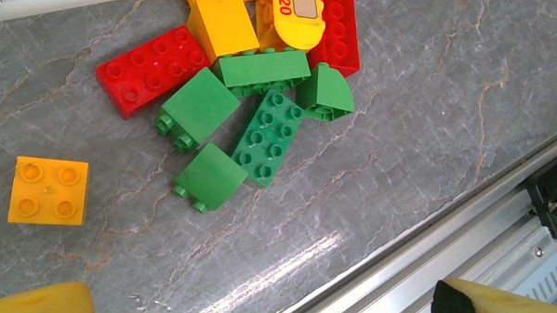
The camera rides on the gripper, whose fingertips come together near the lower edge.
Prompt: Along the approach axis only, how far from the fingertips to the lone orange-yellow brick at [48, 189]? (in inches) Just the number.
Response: 3.2

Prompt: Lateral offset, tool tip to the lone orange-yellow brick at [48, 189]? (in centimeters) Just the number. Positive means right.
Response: -10.2

